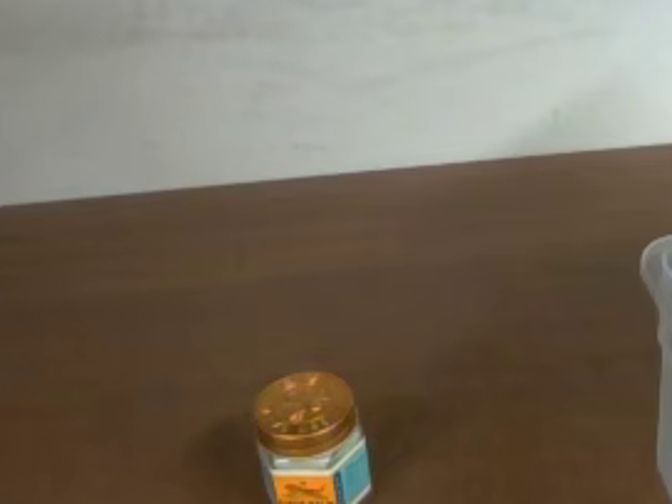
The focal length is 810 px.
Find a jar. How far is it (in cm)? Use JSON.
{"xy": [305, 408], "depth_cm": 29.9}
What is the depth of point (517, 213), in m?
0.54
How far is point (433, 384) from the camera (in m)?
0.39
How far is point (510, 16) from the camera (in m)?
0.58
